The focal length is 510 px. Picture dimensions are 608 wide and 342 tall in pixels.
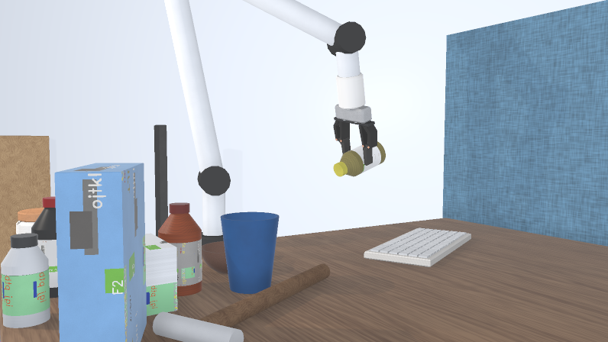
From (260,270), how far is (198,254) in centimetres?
9.6

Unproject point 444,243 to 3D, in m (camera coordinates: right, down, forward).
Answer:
(0.289, 0.148, 1.045)

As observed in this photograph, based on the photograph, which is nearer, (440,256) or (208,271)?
(208,271)

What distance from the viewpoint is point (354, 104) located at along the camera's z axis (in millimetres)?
1044

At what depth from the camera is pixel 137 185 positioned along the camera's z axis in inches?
22.00

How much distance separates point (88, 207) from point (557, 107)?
108.7 cm

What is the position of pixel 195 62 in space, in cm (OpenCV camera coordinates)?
(-21.1, -20.9, 98.9)

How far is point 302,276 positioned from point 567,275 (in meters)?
0.462

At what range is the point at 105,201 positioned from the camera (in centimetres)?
45.7

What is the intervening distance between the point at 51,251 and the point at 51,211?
5.8 cm

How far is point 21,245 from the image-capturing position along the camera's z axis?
0.623 meters

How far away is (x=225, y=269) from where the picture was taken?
2.784 feet

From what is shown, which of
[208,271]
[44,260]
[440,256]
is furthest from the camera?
[440,256]

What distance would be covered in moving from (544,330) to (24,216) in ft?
2.594

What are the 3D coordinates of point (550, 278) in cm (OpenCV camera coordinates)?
(40.9, 17.8, 84.6)

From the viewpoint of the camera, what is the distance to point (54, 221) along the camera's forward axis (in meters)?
0.736

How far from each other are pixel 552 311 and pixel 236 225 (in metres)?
0.448

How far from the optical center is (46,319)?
0.641 meters

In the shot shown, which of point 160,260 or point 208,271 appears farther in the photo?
point 208,271

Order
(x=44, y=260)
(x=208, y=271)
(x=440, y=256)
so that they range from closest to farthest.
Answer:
(x=44, y=260) → (x=208, y=271) → (x=440, y=256)

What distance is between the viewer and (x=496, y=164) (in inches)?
52.58

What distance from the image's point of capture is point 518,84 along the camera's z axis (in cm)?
127.3
